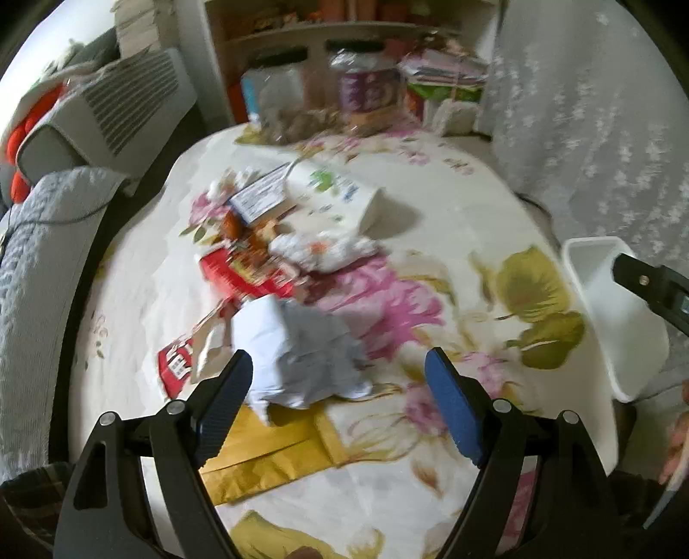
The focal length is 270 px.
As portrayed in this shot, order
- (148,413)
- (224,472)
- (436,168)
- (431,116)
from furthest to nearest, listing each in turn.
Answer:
(431,116)
(436,168)
(148,413)
(224,472)

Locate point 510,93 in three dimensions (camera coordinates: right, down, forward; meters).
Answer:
(0.544, -0.608, 0.547)

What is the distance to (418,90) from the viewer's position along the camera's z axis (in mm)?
782

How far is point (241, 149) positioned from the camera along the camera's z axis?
1.240 ft

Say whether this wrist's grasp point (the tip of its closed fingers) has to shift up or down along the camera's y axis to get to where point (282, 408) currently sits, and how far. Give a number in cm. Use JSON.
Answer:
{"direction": "down", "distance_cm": 5.2}

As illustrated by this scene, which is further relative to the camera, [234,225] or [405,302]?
[234,225]

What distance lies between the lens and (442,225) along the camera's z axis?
26.7cm

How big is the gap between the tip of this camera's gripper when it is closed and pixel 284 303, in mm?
43

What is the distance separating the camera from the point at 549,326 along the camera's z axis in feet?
0.64

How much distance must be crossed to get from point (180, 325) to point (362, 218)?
0.20 m

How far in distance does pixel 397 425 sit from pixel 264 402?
3.76 inches

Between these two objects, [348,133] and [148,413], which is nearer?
[148,413]

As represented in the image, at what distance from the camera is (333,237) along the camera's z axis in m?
0.23

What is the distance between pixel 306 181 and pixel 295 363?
162 millimetres

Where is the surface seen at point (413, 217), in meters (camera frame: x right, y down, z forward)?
(0.081, -0.073, 0.276)

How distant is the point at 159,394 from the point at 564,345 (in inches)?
15.07

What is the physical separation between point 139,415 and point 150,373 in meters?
0.04

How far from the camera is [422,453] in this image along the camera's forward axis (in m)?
0.16

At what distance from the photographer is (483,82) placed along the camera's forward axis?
0.67 m

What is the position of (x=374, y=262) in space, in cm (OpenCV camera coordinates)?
(3.3, -2.1, 24.7)

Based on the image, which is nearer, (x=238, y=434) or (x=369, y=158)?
(x=238, y=434)

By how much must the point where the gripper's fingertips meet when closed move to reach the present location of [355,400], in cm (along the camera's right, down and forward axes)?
(1.2, 5.1, 5.1)

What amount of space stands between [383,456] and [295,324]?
11.5cm

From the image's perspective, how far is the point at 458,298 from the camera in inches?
8.71

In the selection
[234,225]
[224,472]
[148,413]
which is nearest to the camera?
[224,472]

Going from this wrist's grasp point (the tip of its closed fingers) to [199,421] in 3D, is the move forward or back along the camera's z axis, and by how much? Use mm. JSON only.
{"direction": "back", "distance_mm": 66}

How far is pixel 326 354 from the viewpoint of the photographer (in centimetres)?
15.7
